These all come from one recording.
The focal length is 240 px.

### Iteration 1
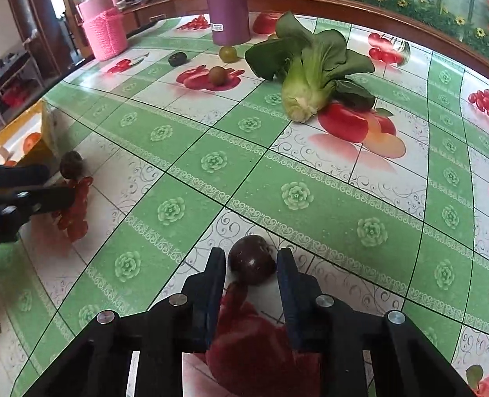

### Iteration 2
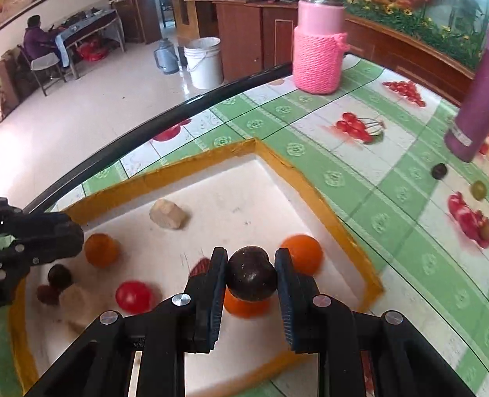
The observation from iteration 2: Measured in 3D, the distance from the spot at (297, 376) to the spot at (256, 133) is 260mm.
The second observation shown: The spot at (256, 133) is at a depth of 289mm.
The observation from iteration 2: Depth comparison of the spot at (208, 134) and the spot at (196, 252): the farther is the spot at (208, 134).
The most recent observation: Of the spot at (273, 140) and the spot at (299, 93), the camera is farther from the spot at (299, 93).
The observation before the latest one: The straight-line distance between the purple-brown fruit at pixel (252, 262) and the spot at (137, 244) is 82mm.
